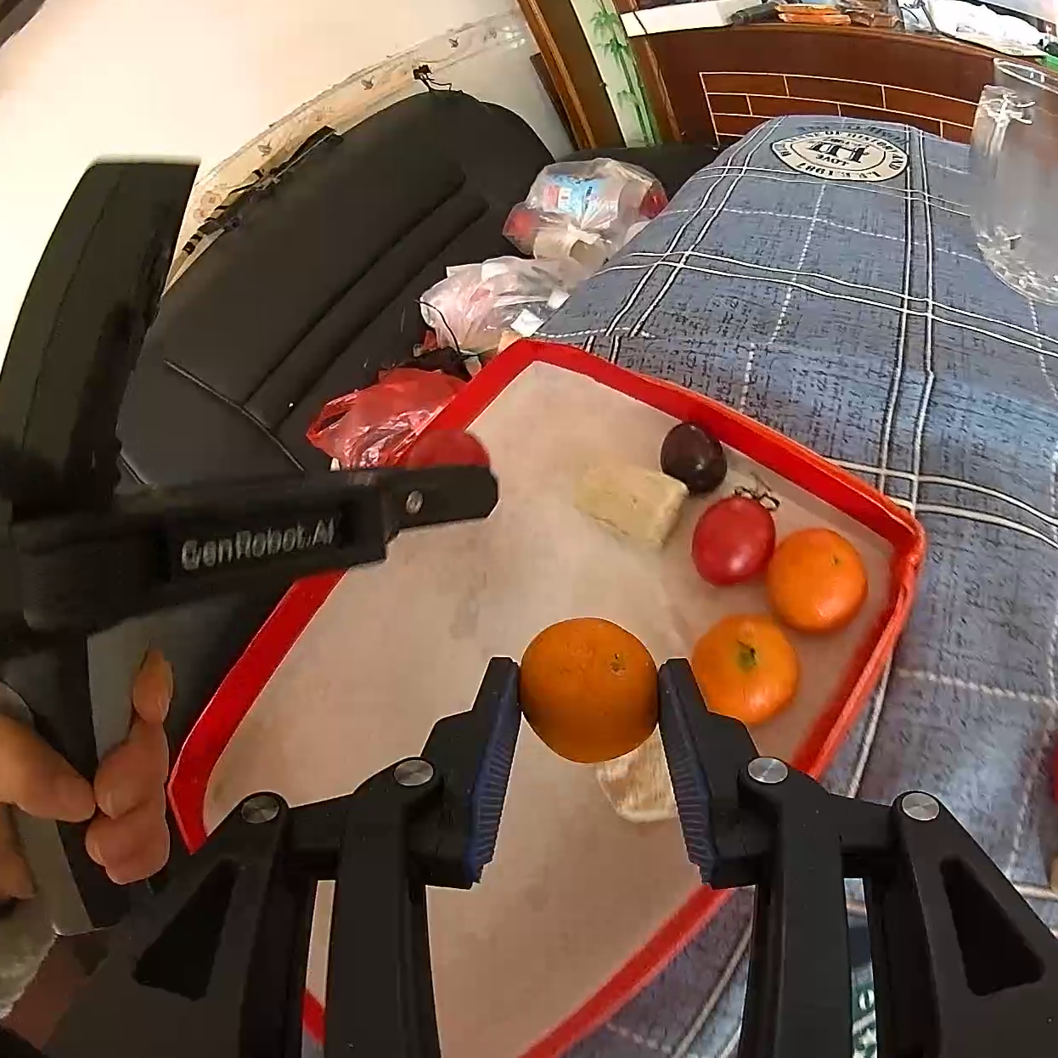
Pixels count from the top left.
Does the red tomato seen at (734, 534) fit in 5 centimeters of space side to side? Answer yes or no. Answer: Yes
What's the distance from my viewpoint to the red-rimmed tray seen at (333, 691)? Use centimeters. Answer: 21.0 centimeters
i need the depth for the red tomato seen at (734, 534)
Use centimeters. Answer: 17.2 centimeters
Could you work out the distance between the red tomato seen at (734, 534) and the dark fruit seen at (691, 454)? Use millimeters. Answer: 38 millimeters
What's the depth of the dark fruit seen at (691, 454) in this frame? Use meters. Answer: 0.194 meters
